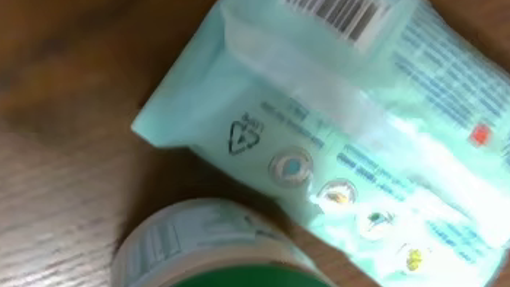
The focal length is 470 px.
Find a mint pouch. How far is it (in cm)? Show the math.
Location: (328, 92)
Edge pixels: (300, 223), (451, 30)
Span in the image = √((451 - 300)² + (223 - 30)²) = 245 px
Real span ≈ 7.1 cm
Distance = focal length · real span / span in the image = 470 · 7.1 / 245 = 13.6 cm
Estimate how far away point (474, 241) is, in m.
0.15
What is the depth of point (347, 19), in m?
0.13
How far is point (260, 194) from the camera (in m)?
0.16
